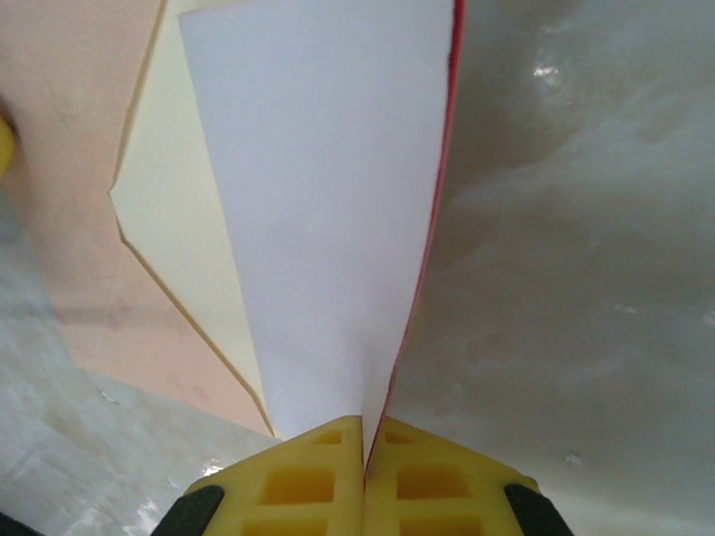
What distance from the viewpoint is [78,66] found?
12.2cm

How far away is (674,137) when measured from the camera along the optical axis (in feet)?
0.232

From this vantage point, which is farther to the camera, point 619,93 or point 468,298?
point 468,298

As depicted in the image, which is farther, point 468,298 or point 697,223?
point 468,298

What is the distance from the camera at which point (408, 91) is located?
82 mm

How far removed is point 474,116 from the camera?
83 mm

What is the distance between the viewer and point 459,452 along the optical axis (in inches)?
2.89

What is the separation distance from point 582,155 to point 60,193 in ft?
0.532

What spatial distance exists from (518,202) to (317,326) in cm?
6.3

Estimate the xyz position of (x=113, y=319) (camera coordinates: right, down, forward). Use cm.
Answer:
(-9.7, 1.9, 17.3)

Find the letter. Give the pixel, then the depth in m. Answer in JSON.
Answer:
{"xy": [325, 223], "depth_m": 0.104}

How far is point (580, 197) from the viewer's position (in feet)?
0.265

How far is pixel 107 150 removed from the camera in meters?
0.132

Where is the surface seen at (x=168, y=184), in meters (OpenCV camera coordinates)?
(-0.055, -0.025, 0.127)

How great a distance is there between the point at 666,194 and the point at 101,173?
149 mm

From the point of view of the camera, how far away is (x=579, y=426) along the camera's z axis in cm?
10.2

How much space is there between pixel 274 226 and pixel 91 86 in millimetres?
68
